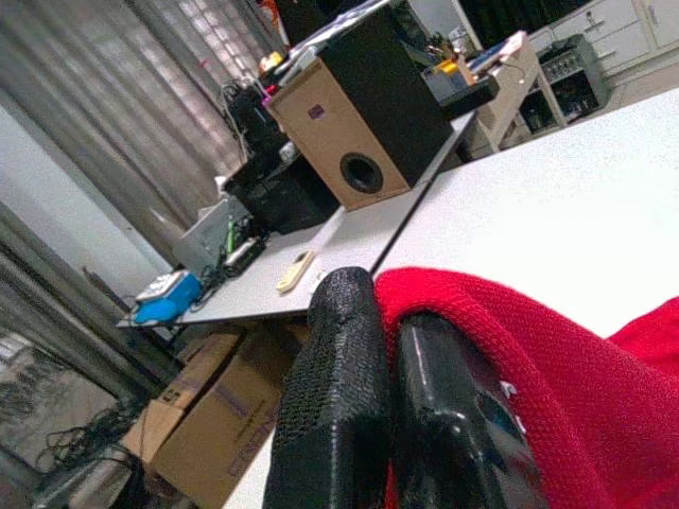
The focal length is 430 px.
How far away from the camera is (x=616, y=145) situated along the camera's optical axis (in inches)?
24.16

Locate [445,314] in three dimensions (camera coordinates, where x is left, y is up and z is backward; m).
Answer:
(-0.017, -0.010, -0.072)

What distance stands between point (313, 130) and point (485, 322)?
0.992m

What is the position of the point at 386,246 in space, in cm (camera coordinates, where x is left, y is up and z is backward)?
(-8.2, 2.3, -82.4)

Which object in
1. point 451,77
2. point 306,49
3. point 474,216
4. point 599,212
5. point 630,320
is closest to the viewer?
point 630,320

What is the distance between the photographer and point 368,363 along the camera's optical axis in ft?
0.207

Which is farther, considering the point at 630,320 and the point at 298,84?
the point at 298,84

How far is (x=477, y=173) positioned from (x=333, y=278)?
814 mm

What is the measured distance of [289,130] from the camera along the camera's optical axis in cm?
104.9

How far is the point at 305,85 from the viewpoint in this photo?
3.030ft

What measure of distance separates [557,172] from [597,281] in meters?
0.274

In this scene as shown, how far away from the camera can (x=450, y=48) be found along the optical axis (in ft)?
4.153

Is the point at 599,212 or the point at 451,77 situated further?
the point at 451,77

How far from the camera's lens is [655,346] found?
335 mm

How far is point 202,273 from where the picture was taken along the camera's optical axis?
4.896 ft

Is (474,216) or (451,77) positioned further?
(451,77)

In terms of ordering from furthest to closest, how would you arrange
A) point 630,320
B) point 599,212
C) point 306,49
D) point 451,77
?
point 451,77 > point 306,49 > point 599,212 > point 630,320

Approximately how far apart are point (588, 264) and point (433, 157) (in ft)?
2.044

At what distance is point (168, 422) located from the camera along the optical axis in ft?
4.095

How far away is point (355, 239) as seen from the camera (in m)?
0.955

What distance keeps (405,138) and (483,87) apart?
0.313m

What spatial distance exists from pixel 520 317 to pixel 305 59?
934 mm

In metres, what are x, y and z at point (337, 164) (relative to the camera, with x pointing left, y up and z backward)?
(0.016, 0.232, -1.045)
